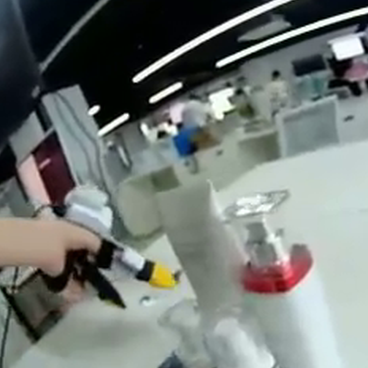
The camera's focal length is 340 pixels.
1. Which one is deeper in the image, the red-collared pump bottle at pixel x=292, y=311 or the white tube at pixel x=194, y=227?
The white tube
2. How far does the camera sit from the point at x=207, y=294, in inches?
8.6 in
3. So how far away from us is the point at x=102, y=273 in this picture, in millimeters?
432 mm
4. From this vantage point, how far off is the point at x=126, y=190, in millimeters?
3875 mm
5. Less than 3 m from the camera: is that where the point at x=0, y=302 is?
Yes
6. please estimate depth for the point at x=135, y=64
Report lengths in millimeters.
5162 mm
